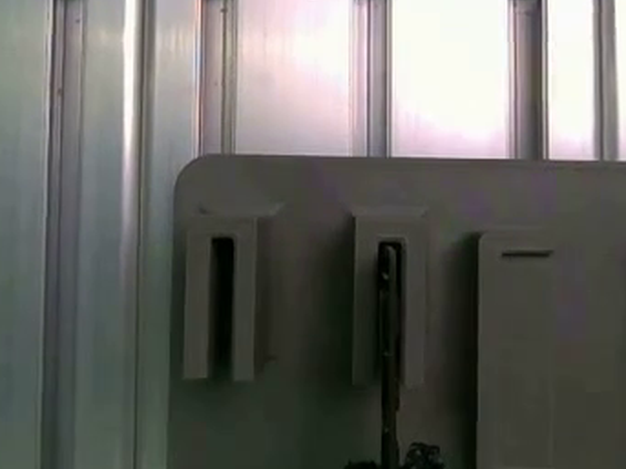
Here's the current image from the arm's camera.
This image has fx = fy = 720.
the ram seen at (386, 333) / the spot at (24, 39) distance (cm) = 12
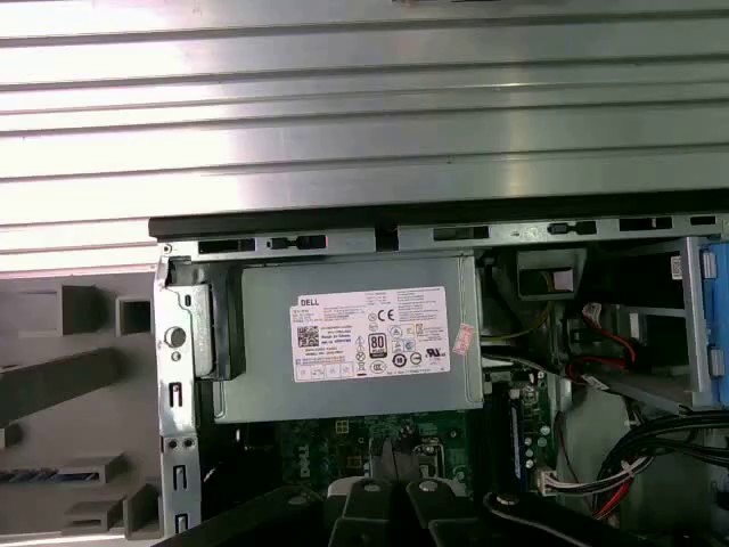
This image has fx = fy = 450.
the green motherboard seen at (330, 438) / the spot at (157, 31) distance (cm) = 37
